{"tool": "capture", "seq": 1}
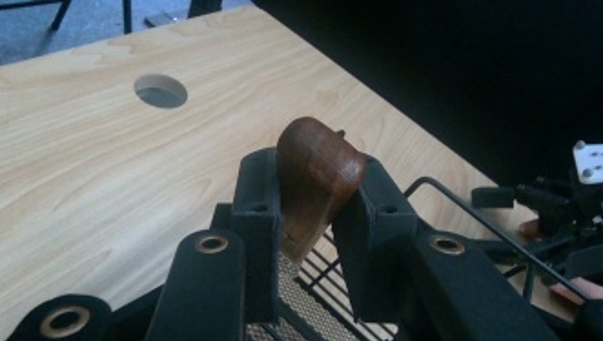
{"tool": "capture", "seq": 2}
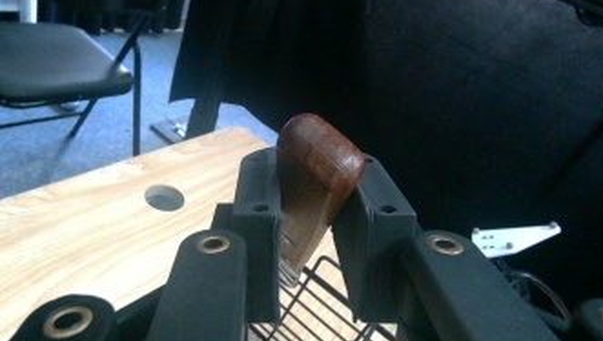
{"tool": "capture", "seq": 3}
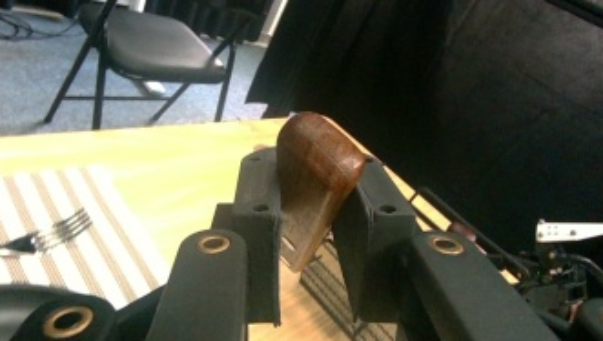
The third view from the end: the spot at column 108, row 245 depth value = 25 cm
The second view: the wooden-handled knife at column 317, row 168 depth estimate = 9 cm
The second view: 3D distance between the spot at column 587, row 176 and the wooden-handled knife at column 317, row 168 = 131 cm
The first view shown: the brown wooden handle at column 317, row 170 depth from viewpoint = 9 cm
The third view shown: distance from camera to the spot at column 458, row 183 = 143 cm
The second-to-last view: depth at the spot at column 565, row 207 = 118 cm
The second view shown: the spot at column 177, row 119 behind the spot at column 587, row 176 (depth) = 63 cm
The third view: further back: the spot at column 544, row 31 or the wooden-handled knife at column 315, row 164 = The spot at column 544, row 31
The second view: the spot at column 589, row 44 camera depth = 107 cm
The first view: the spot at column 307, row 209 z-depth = 9 cm
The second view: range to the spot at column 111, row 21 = 211 cm
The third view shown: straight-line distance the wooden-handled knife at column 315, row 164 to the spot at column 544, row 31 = 142 cm
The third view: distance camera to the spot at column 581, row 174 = 122 cm
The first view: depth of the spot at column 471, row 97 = 120 cm
